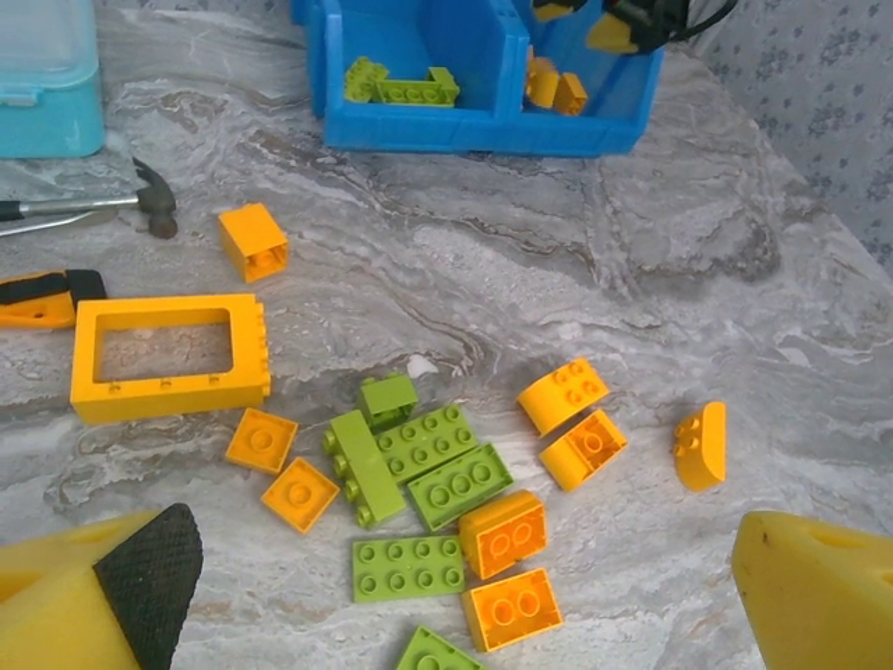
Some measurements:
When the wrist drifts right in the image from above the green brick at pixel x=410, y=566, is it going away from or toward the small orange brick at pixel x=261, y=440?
Away from.
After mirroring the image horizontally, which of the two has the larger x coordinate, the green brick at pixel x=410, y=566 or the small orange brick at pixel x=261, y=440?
The small orange brick.
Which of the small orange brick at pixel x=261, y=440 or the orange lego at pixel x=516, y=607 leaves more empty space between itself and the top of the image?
The orange lego.
